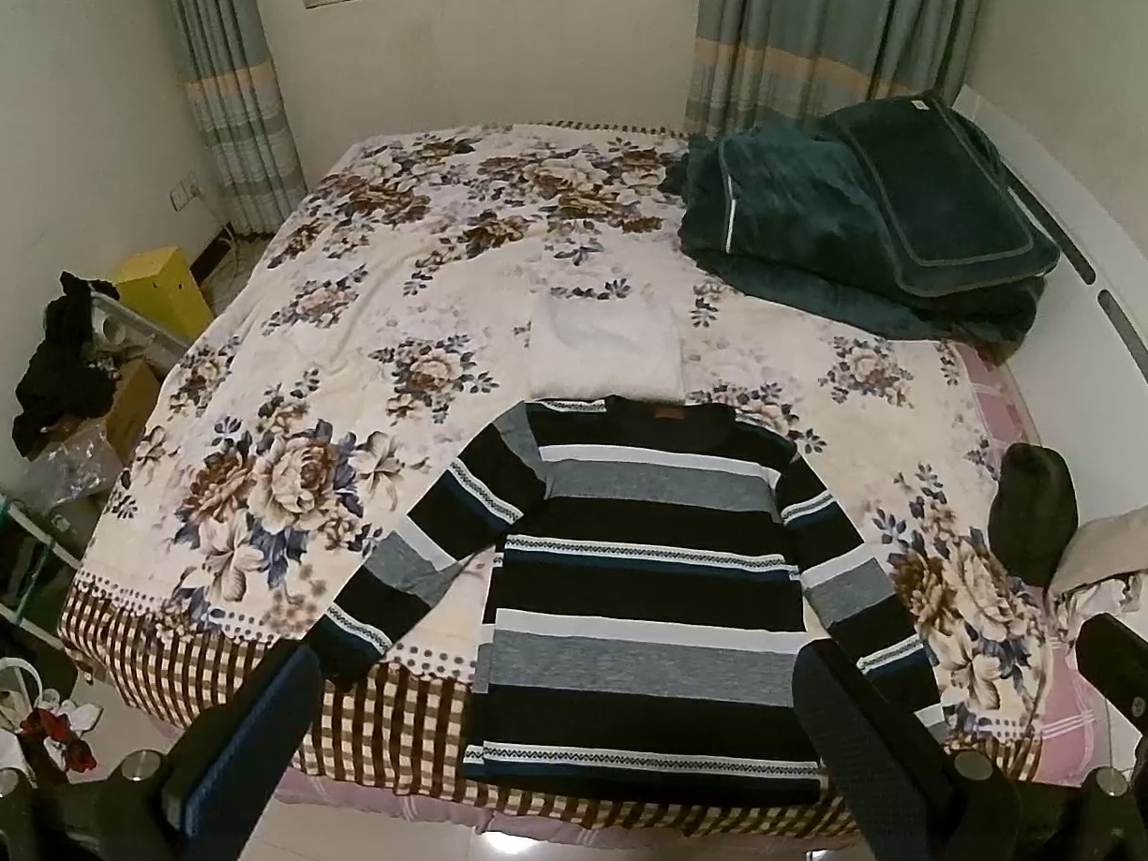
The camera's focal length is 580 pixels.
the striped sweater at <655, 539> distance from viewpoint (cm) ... 79.2
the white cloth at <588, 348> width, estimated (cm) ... 25.4
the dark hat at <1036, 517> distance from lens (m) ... 0.737
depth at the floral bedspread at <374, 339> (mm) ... 1016
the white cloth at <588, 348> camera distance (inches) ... 36.9
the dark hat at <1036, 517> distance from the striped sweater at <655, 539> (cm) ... 69.3
